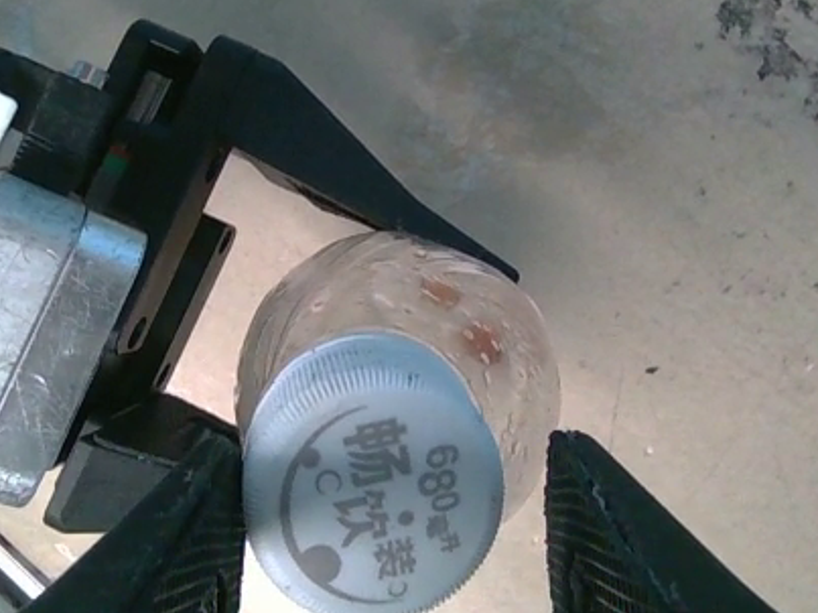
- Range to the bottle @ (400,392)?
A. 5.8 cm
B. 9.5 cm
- B.
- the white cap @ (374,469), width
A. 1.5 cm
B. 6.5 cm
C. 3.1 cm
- C.
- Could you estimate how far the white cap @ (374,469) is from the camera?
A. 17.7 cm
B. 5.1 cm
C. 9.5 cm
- C.
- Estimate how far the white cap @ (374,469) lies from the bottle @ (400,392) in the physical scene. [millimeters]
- 10 mm
